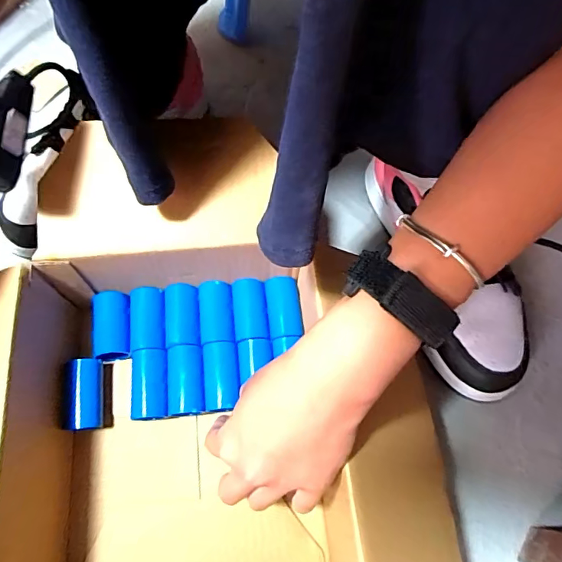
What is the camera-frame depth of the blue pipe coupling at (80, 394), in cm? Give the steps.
Edges: (83, 358), (82, 430)
Physical size across the view ≈ 5.8 cm
Size in the image = √((83 - 82)² + (430 - 358)²) = 72 px
Focal length ≈ 450 px
Distance from the camera = focal length · physical size / size in the image = 450 · 5.8 / 72 = 36.2 cm
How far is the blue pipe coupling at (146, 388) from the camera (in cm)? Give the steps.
Edges: (149, 348), (149, 420)
Physical size across the view ≈ 5.9 cm
Size in the image = 420 - 348 = 72 px
Distance from the camera = focal length · physical size / size in the image = 450 · 5.9 / 72 = 36.9 cm
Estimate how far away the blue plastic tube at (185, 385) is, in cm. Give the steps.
Edges: (183, 344), (186, 415)
Physical size across the view ≈ 5.9 cm
Size in the image = √((186 - 183)² + (415 - 344)²) = 71 px
Distance from the camera = focal length · physical size / size in the image = 450 · 5.9 / 71 = 37.4 cm
